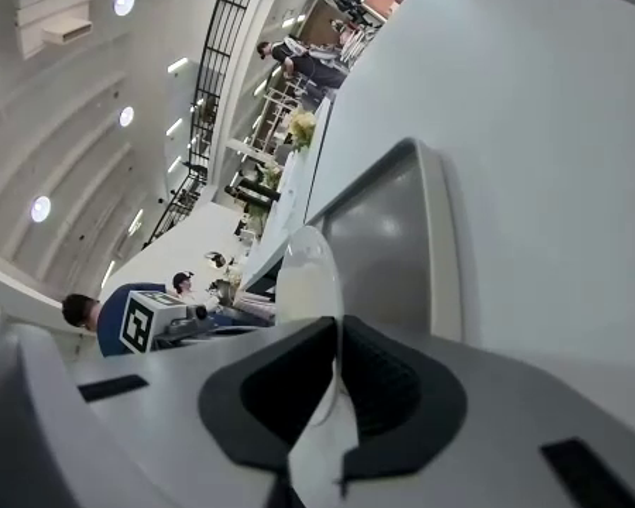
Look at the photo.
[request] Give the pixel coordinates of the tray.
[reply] x=390, y=226
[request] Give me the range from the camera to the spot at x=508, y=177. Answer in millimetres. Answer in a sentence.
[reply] The camera is separated from the spot at x=508, y=177 by 112 mm.
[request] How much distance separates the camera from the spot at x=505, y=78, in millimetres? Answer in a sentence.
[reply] From the lens, the spot at x=505, y=78 is about 109 mm away.
